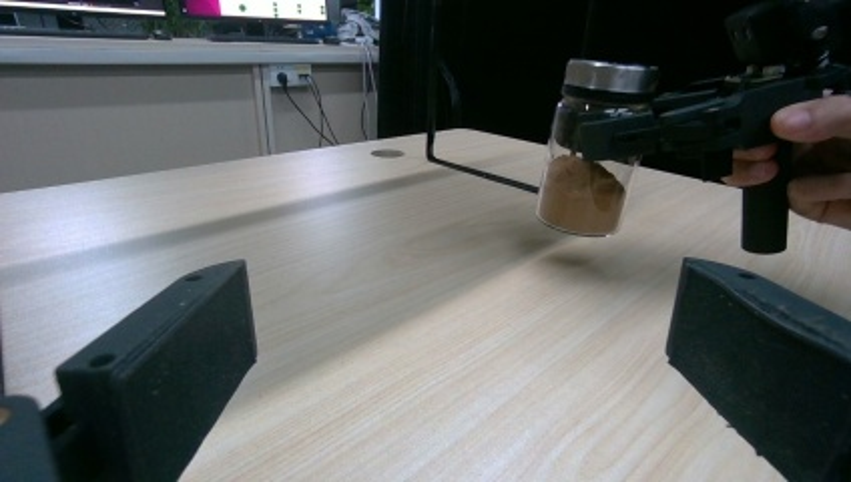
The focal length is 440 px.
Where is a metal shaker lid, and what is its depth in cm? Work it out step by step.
Pixel: (589, 75)
Edge pixels: (567, 72), (657, 82)
Size in pixels = √((657 - 567)² + (82 - 72)²) = 91 px
Real size ≈ 5.2 cm
Depth = focal length · real size / size in pixels = 440 · 5.2 / 91 = 25.1 cm
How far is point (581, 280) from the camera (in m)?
0.31
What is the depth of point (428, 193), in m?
0.47
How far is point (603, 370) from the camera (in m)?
0.22
